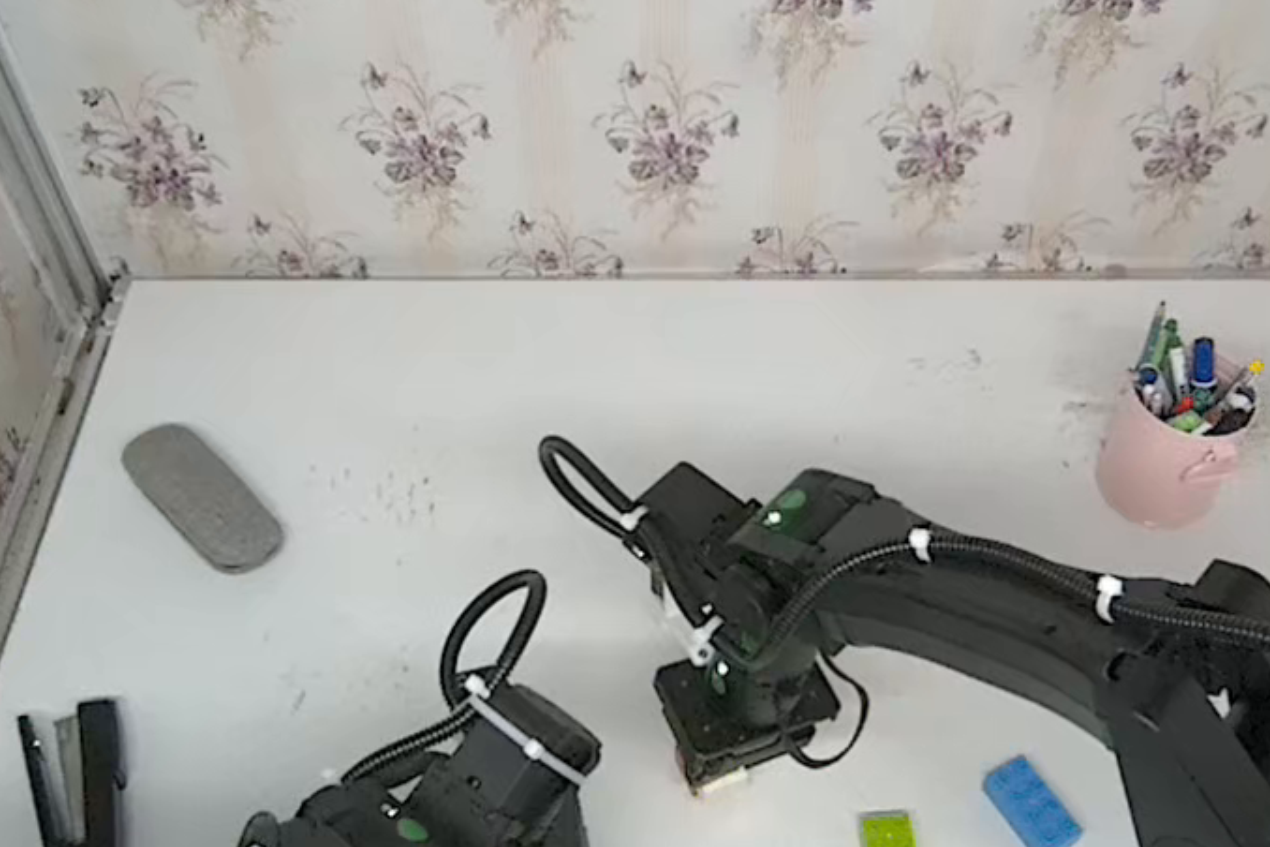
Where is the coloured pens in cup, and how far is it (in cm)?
(1179, 379), 102.7 cm
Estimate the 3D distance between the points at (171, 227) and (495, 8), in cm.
36.8
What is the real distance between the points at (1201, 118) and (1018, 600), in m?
0.70
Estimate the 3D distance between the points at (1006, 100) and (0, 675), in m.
0.89
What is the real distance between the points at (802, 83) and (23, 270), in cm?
67.7
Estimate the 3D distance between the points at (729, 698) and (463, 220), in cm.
57.9
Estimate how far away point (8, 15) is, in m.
1.05
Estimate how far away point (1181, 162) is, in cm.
118.5
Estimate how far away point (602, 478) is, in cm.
77.8
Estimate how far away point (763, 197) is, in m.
1.20
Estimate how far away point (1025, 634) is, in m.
0.58
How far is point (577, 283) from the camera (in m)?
1.25
